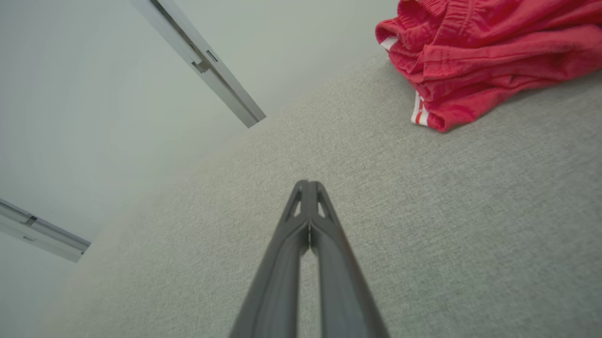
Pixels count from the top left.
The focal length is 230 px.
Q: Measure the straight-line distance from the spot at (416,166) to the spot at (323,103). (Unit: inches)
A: 7.3 in.
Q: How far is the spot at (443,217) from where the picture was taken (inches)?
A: 5.9 in.
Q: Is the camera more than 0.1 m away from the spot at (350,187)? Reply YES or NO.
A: YES.
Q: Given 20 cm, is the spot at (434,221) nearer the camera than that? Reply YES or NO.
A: YES.
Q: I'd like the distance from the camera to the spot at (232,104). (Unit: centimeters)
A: 72.1 cm.
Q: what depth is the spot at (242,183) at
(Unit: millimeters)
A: 301 mm.
